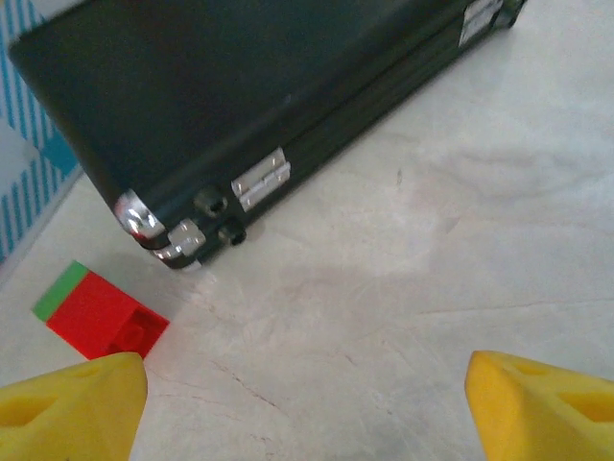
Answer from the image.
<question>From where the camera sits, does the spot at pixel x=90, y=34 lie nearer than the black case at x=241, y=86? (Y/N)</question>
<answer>N</answer>
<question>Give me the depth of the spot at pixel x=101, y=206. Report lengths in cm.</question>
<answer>approx. 26 cm</answer>
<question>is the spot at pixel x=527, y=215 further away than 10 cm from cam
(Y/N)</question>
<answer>Y</answer>
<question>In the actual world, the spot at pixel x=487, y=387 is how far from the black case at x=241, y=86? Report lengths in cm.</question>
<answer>approx. 16 cm</answer>
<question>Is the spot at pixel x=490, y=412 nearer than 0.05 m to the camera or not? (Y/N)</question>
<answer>N</answer>
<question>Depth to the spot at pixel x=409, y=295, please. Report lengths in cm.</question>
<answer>approx. 19 cm</answer>
